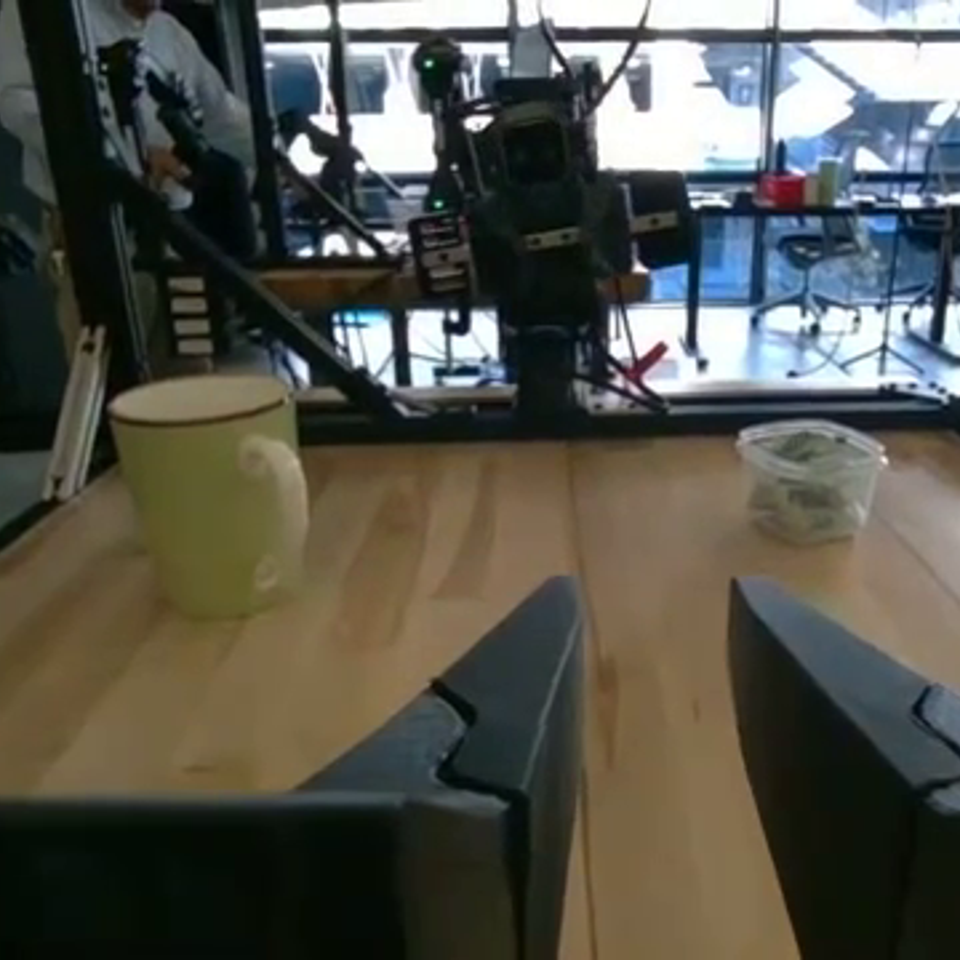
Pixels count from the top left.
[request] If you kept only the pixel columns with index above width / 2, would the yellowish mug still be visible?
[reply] no
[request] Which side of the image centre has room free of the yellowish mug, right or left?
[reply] right
